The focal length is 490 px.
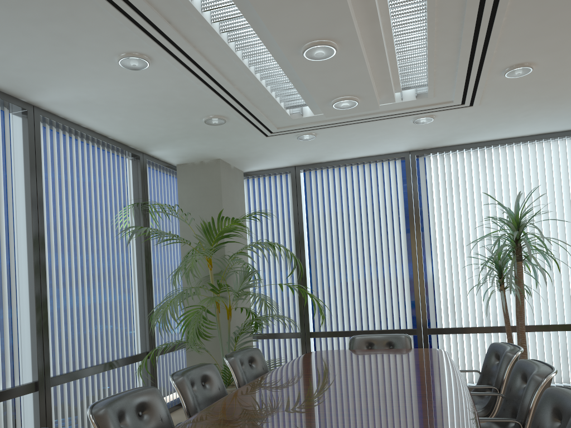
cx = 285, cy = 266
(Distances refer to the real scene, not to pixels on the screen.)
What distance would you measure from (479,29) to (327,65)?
3.37 feet

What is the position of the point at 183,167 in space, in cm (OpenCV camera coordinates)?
(-129, -125, 622)

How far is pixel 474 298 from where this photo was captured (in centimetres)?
609

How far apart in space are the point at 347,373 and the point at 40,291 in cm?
255

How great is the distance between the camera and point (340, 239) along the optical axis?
21.7 ft

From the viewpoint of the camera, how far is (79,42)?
3.10 meters

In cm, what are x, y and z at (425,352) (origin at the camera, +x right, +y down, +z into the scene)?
(126, 78, 444)

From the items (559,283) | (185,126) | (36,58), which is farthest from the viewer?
(559,283)

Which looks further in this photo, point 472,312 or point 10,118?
point 472,312

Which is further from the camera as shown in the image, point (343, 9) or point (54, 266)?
point (54, 266)

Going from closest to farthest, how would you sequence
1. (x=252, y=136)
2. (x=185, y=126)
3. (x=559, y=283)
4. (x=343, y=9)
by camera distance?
1. (x=343, y=9)
2. (x=185, y=126)
3. (x=252, y=136)
4. (x=559, y=283)

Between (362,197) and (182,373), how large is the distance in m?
3.91

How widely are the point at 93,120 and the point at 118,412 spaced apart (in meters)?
2.93

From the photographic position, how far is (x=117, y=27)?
2.96 metres

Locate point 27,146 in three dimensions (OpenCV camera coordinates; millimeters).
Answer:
(-2093, -970, 3990)

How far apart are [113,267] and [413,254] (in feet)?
11.8

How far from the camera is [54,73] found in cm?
351

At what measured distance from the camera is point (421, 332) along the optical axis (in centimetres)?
617

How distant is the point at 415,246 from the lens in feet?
20.4

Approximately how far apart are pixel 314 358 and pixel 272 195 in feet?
10.1

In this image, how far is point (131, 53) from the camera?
129 inches

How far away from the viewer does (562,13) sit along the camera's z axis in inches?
122

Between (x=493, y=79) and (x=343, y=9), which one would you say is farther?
(x=493, y=79)
